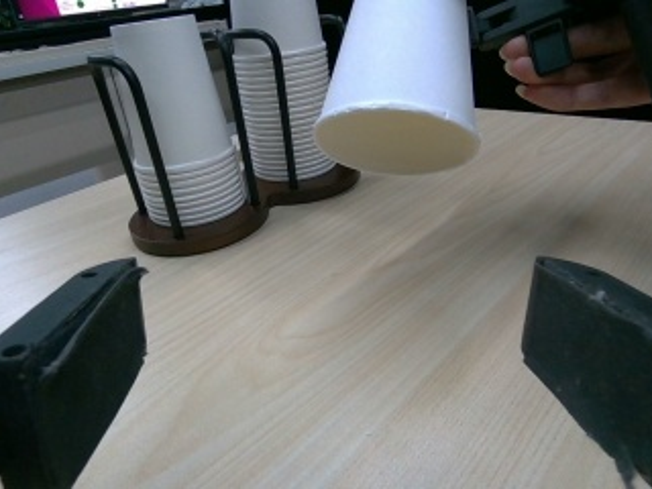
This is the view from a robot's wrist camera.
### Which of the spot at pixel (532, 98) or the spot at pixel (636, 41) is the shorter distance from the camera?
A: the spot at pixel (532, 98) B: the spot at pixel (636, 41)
B: the spot at pixel (636, 41)

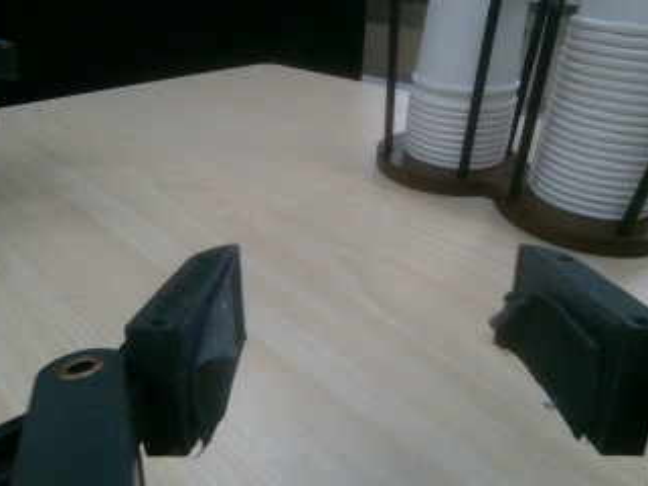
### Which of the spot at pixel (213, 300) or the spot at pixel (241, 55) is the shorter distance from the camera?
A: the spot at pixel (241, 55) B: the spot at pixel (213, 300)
B: the spot at pixel (213, 300)

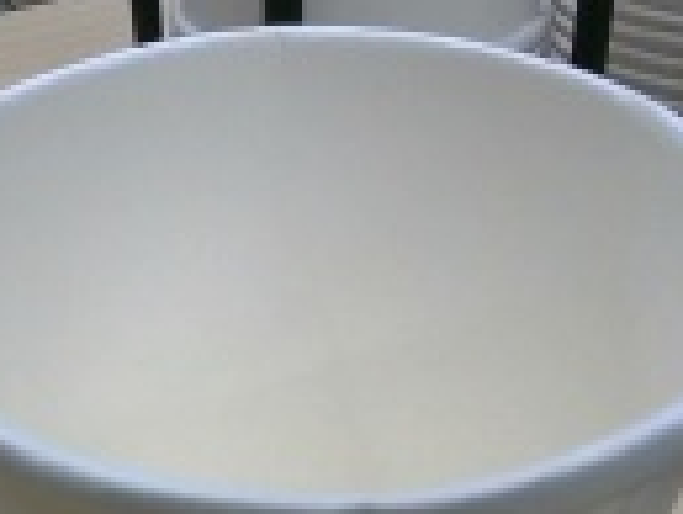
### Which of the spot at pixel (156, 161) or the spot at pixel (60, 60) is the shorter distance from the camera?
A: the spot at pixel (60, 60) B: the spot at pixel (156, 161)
B: the spot at pixel (156, 161)

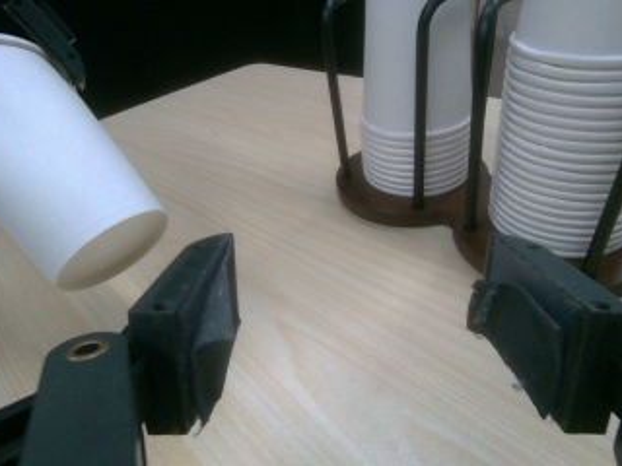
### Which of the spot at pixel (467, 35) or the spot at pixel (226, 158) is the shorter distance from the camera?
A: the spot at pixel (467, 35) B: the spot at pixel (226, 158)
A: the spot at pixel (467, 35)

